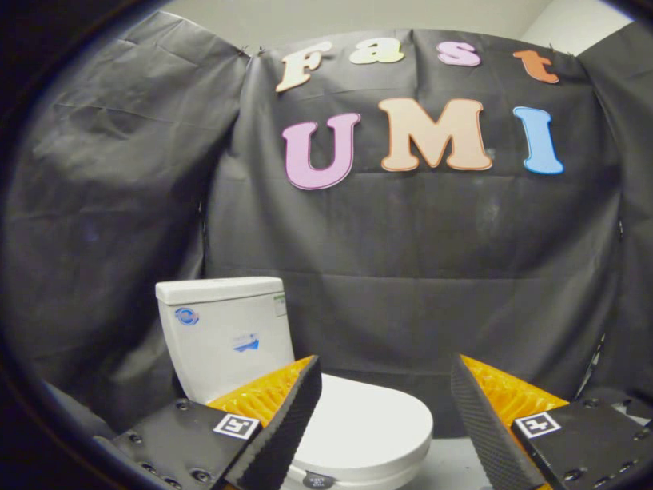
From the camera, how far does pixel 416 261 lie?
29.47 inches

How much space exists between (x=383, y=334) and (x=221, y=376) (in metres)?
0.508

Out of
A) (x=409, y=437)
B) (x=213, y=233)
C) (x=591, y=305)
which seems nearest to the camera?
(x=409, y=437)

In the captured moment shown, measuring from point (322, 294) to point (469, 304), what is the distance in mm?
470

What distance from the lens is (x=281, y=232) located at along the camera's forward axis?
2.978 ft

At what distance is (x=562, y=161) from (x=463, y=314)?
702mm

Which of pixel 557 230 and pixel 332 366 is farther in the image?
pixel 332 366

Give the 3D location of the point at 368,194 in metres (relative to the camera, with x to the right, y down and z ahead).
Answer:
(0.125, -0.182, 0.801)

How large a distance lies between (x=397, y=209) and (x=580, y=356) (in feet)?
3.039

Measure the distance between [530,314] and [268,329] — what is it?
788mm

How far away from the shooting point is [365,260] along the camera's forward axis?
803 millimetres

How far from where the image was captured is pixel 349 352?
80.3 cm

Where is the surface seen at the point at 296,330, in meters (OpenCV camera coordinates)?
(-0.115, 0.334, 0.866)

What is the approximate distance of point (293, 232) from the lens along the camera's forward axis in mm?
893

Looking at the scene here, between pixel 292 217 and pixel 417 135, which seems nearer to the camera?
pixel 417 135

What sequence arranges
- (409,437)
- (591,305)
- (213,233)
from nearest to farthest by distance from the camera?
(409,437) → (591,305) → (213,233)

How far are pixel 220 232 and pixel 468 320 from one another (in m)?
0.937

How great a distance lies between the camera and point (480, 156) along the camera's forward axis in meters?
0.667

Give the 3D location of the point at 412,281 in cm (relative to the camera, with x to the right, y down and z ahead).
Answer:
(25.7, 12.7, 74.9)

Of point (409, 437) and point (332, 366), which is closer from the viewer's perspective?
point (409, 437)

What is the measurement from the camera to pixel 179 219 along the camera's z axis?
831 millimetres

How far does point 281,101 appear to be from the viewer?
36.92 inches

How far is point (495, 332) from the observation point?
645mm
